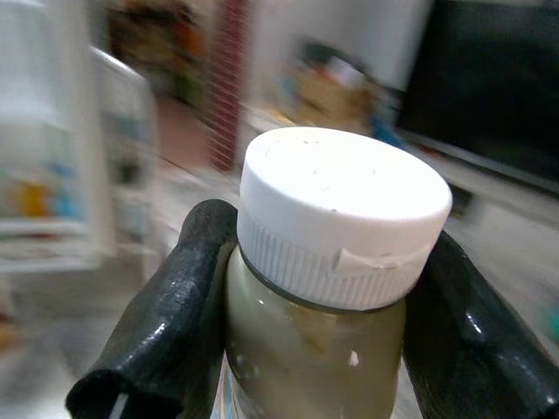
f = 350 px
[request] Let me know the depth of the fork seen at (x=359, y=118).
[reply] There isn't a fork in this view.
